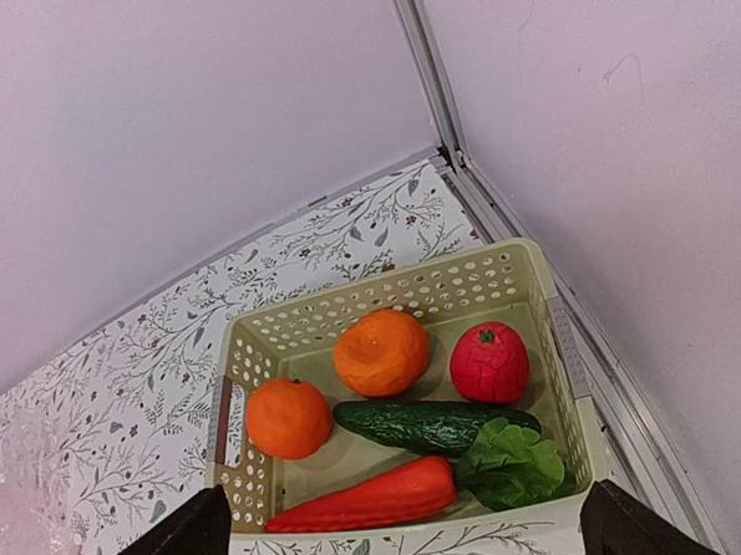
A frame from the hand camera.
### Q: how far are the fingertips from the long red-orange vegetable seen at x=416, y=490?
Roughly 8.4 inches

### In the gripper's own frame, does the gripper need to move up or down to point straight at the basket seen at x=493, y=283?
Down

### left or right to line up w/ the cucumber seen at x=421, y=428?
Right

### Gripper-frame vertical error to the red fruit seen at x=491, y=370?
Down 3.5 inches

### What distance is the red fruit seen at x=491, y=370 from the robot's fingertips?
Roughly 8.5 inches

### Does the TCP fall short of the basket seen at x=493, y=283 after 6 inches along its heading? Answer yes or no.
Yes

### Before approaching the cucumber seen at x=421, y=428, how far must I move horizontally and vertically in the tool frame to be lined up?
Right 0.6 inches, then down 5.5 inches

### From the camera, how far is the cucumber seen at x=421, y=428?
Roughly 12.4 inches

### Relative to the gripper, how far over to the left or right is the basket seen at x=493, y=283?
Right 3.2 inches

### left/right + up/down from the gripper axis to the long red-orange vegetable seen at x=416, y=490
Right 0.4 inches, then down 6.4 inches

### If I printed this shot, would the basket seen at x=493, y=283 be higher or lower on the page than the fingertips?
Higher

